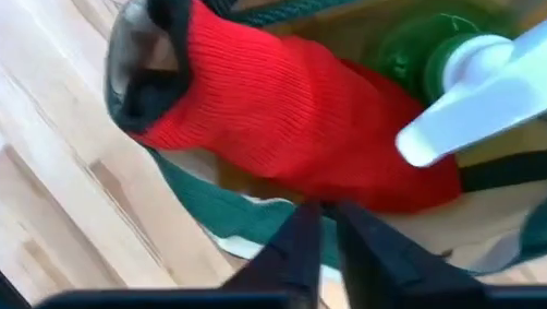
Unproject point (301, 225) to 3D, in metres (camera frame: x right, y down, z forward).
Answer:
(0.007, 0.017, 0.083)

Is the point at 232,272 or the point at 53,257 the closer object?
the point at 232,272

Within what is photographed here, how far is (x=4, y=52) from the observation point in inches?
11.33

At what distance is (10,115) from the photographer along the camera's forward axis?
0.981 feet

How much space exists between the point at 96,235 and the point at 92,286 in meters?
0.050

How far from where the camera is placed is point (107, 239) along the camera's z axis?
1.004 ft

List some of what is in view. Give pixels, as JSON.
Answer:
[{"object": "green spray bottle", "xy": [424, 51]}]

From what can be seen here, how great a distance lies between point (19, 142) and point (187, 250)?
165mm

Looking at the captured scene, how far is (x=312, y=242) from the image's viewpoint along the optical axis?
7.4 cm

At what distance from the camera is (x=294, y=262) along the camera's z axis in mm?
65

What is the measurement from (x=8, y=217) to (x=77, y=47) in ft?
0.542

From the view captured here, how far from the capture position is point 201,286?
0.975 feet

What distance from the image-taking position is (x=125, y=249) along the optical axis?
304mm

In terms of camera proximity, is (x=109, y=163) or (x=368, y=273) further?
(x=109, y=163)

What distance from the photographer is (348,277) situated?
0.088 meters

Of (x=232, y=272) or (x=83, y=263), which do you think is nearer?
(x=232, y=272)

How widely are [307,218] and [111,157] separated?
0.797ft

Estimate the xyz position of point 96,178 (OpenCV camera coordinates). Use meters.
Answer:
(-0.142, 0.019, 0.295)
